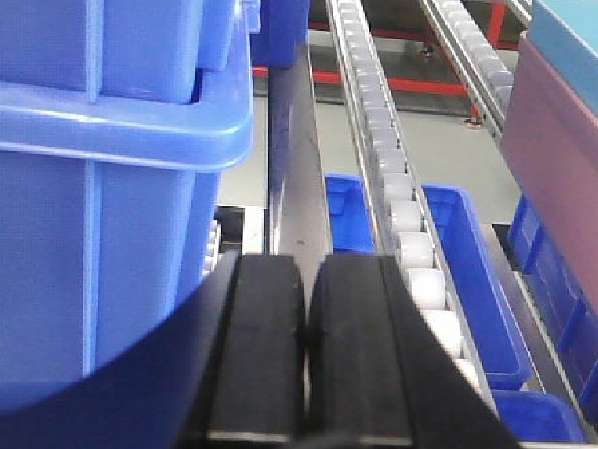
pixel (262, 370) vs pixel (7, 282) closest: Pixel (262, 370).
depth at pixel (233, 77): 24.2 centimetres.
range to pixel (420, 363): 8.7 centimetres.
closer to viewer pixel (228, 99) vs pixel (244, 319): Pixel (244, 319).
3D distance between pixel (233, 77) and pixel (244, 319): 16.0 centimetres.
direct distance pixel (420, 363)–pixel (228, 99): 16.1 centimetres.
sensor-to-pixel (234, 316) distance: 9.9 centimetres.
